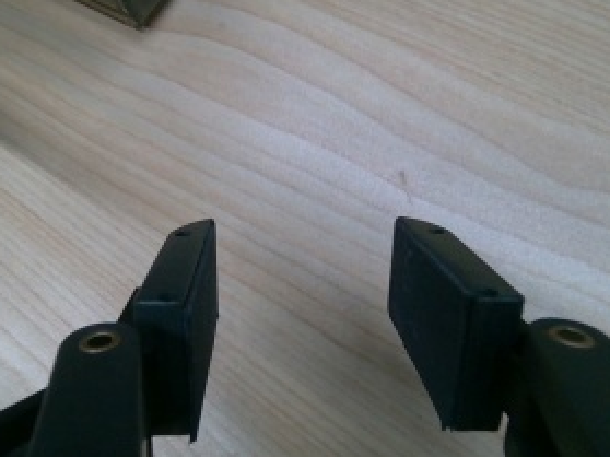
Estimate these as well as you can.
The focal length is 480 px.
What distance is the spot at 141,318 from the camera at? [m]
0.068 m
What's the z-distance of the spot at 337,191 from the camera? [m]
0.134 m
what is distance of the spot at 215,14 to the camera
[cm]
15.3 cm
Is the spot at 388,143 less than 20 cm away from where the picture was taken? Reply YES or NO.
YES
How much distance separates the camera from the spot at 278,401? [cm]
11.8 cm
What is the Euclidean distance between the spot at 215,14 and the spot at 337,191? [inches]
2.9 in
